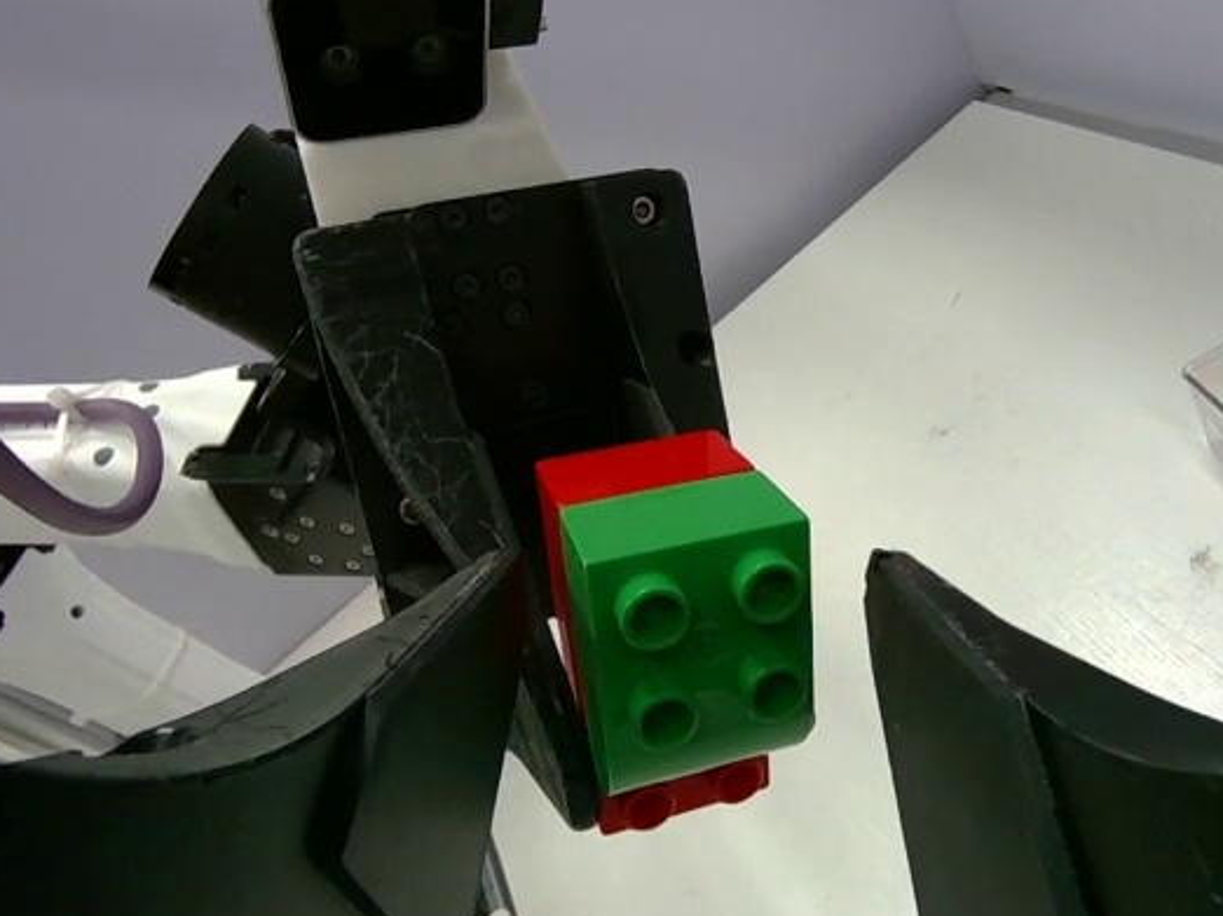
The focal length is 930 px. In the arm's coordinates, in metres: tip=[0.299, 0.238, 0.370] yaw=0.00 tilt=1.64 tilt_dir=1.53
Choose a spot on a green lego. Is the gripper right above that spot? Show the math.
Green lego: pixel (697, 631)
Spot straight below the gripper: (692, 568)
Error right in the picture ≈ 0.007 m
Error up in the picture ≈ -0.021 m
Picture right, in the arm's axes = (cos(yaw), sin(yaw)) = (cos(0.00), sin(0.00)) = (1.000, 0.000)
Picture up, in the arm's axes = (-sin(yaw), cos(yaw)) = (0.000, 1.000)
Move = error right × picture right + error up × picture up = 0.007 × (1.000, 0.000) + (-0.021) × (0.000, 1.000) = (0.007, -0.021) m
Target = tip + move = (0.299, 0.238) + (0.007, -0.021) = (0.306, 0.217) m
Length of the move = √(0.007² + (-0.021)²) = 0.022 m
Lined up (within 0.02 m)? 0.022 ≥ 0.02, so no
